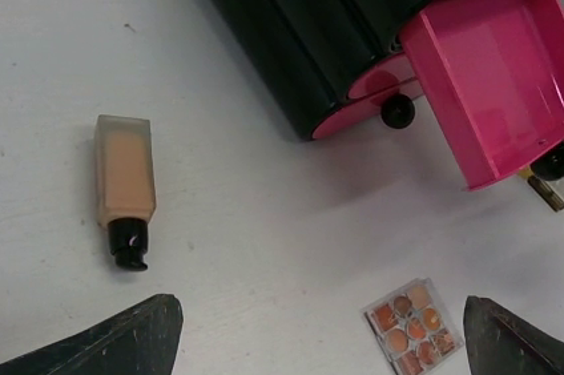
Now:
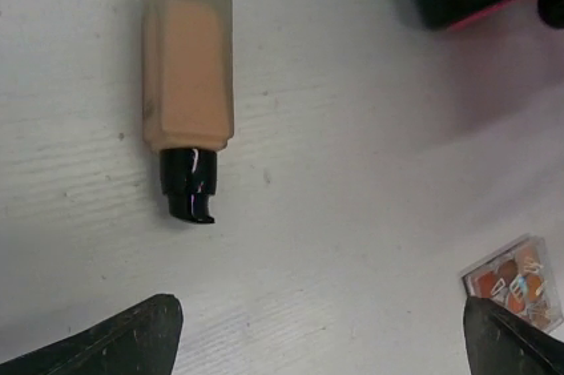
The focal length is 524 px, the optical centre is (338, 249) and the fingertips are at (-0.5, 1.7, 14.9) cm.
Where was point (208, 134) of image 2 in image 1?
[138, 208]
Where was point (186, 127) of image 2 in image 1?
[123, 204]
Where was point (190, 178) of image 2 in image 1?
[128, 237]
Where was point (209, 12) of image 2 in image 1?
[136, 137]
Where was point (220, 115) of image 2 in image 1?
[146, 195]
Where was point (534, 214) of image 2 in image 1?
[420, 262]
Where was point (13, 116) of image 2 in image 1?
[10, 214]
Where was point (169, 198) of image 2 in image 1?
[115, 256]
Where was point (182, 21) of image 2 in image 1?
[118, 143]
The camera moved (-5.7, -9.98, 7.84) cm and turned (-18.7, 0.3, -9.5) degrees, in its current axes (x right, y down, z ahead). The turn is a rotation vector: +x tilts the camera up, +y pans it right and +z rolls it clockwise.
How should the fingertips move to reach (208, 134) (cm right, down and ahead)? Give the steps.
Match in image 1: (138, 208)
Lens distortion: small
Corrected for the turn = (138, 208) rotated by (18.7, -0.3, 9.5) degrees = (141, -12)
Disparity in y = -12 - 134 = -146 px
Pixels from centre = -12 - 249 = -261 px
Depth = (focal length * move down - pixels from centre * move ahead) / disparity = (524 * (-9.98) - (-261) * 7.84) / (-146) = (-5229.52 - (-2046.24)) / (-146) = -3183.28 / (-146) = 21.8 cm
Right of the camera = (x - centre x) * depth / focal length = (208 - 338) * 21.8 / 524 = -5.4 cm
Down from the camera = (y - centre y) * depth / focal length = (134 - 249) * 21.8 / 524 = -4.8 cm
Offset = (right, down, depth) - fingertips = (-5.4, -4.8, 21.8) - (-0.5, 1.7, 14.9) = (-4.9, -6.5, 6.9) cm
Between the fingers? no
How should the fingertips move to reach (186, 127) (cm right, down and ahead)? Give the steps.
Match in image 1: (123, 204)
Lens distortion: small
Corrected for the turn = (123, 204) rotated by (18.7, -0.3, 9.5) degrees = (125, -20)
Disparity in y = -20 - 127 = -147 px
Pixels from centre = -20 - 249 = -269 px
Depth = (focal length * move down - pixels from centre * move ahead) / disparity = (524 * (-9.98) - (-269) * 7.84) / (-147) = (-5229.52 - (-2108.96)) / (-147) = -3120.56 / (-147) = 21.2 cm
Right of the camera = (x - centre x) * depth / focal length = (186 - 338) * 21.2 / 524 = -6.1 cm
Down from the camera = (y - centre y) * depth / focal length = (127 - 249) * 21.2 / 524 = -4.9 cm
Offset = (right, down, depth) - fingertips = (-6.1, -4.9, 21.2) - (-0.5, 1.7, 14.9) = (-5.6, -6.6, 6.3) cm
Between the fingers? no
